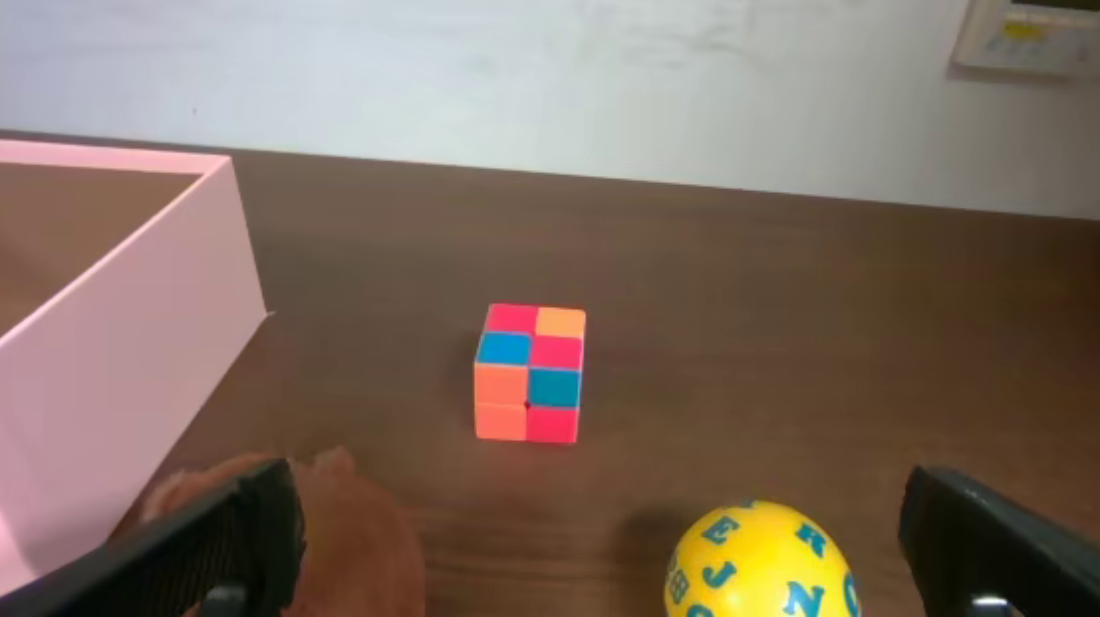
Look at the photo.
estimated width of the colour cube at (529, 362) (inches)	2.0
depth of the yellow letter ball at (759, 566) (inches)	8.1
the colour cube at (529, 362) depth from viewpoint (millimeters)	306
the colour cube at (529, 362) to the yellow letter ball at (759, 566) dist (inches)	5.5
